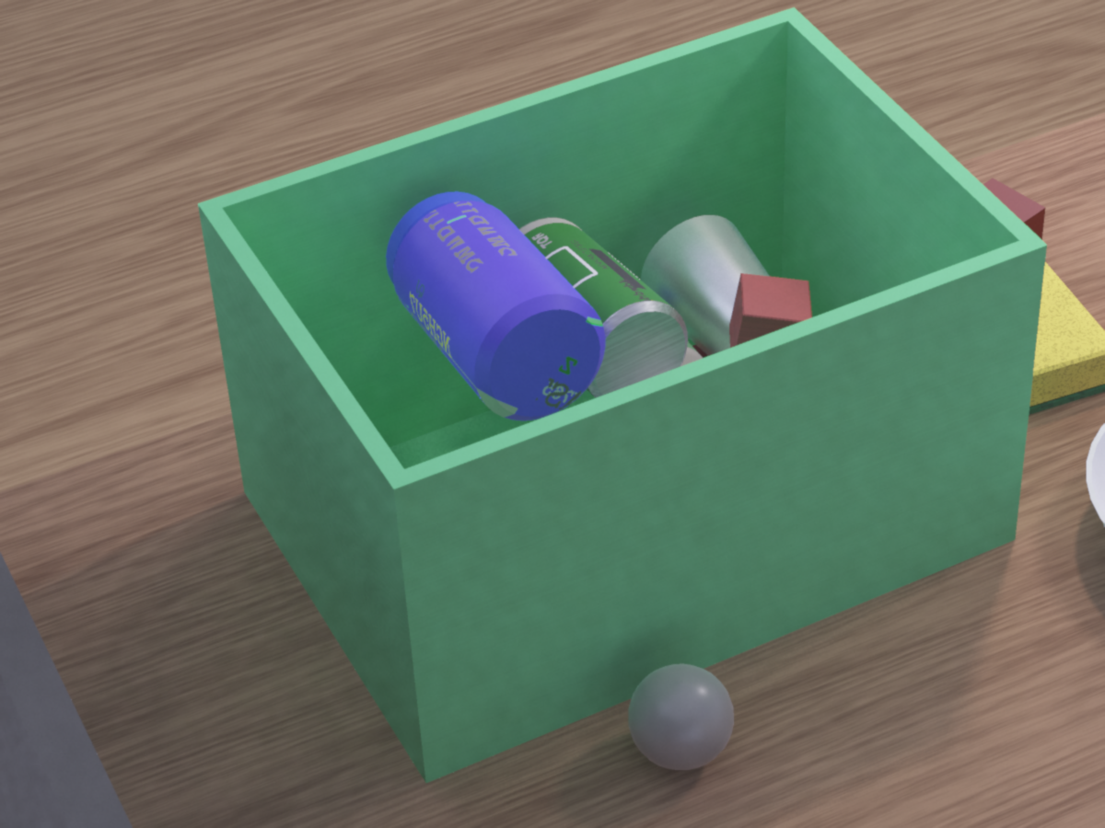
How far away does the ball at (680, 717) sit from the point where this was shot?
1.41 metres

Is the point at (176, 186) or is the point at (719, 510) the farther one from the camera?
The point at (176, 186)

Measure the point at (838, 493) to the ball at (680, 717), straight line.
0.16 metres

